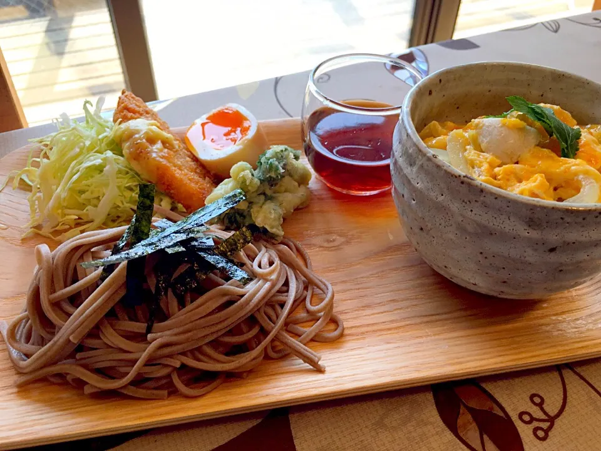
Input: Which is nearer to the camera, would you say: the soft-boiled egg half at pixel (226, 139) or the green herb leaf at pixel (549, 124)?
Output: the green herb leaf
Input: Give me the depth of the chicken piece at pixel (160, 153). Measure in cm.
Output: approx. 44.7 cm
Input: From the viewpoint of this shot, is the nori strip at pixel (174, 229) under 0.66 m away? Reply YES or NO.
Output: YES
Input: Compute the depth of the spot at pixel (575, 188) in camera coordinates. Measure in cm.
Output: approx. 35.0 cm
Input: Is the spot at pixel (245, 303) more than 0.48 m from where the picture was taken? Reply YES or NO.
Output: NO
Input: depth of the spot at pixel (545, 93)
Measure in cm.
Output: approx. 40.6 cm
